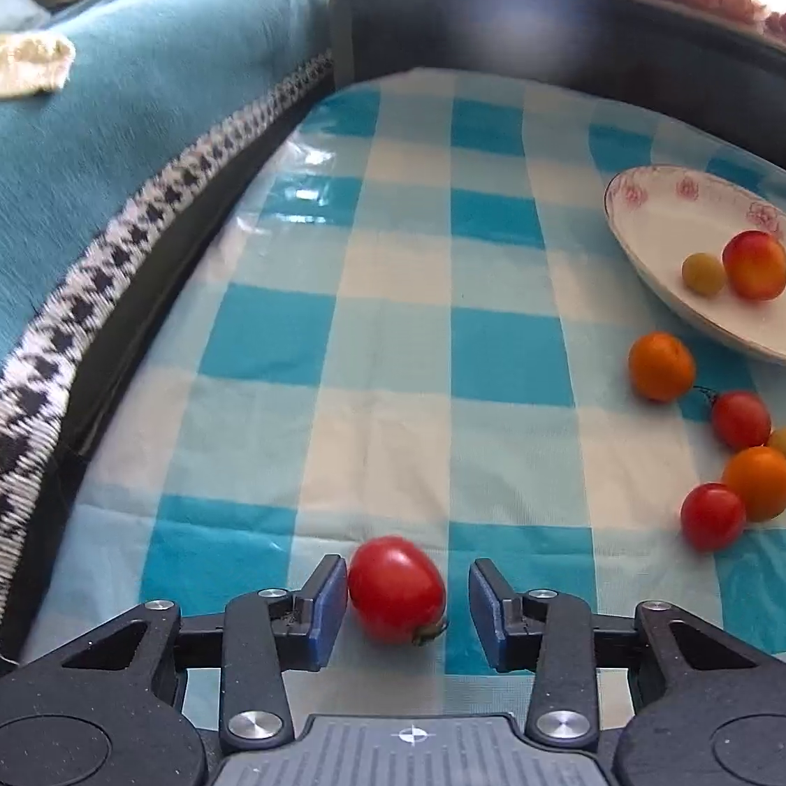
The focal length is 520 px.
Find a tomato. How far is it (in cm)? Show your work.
Pixel: (397, 590)
Edges: (392, 536), (401, 643)
Apparent span = sqrt((401 - 392)**2 + (643 - 536)**2) = 107 px
Real span ~ 3.2 cm
Distance = focal length * real span / apparent span = 520 * 3.2 / 107 = 15.6 cm
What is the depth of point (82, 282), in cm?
16.7
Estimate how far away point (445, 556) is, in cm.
18.9
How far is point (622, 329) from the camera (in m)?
0.256
